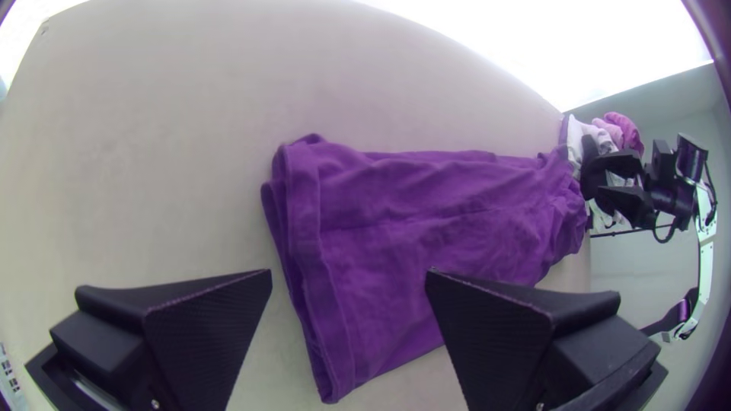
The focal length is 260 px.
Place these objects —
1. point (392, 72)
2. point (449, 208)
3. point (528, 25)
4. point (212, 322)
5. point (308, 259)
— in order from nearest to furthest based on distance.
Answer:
point (212, 322)
point (308, 259)
point (449, 208)
point (392, 72)
point (528, 25)

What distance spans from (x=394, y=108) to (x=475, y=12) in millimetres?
436

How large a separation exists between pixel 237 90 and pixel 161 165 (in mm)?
79

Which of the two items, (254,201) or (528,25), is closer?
(254,201)

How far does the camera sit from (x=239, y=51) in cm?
17.4

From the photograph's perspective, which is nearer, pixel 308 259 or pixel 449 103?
pixel 308 259

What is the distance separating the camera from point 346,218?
0.16m

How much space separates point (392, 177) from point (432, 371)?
193 millimetres

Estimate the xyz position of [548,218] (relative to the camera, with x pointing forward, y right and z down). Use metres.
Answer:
(0.287, 0.281, 0.011)

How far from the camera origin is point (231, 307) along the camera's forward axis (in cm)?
7.4

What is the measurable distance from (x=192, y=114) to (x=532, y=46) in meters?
0.80

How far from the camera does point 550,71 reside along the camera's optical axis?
561mm

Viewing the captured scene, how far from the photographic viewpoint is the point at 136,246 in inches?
5.07

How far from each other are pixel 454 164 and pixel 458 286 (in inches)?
6.12

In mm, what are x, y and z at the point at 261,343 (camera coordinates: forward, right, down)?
(157, -59, 91)

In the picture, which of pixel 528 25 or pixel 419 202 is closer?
pixel 419 202

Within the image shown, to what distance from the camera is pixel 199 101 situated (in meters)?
0.16

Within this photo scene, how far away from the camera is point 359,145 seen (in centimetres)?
21.1

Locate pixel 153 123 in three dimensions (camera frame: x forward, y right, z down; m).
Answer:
(0.141, -0.136, -0.061)

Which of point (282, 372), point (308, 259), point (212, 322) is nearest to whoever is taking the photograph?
point (212, 322)

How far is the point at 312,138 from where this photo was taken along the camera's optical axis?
18.4 centimetres

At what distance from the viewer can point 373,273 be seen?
161mm

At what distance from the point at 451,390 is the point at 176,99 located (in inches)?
14.87
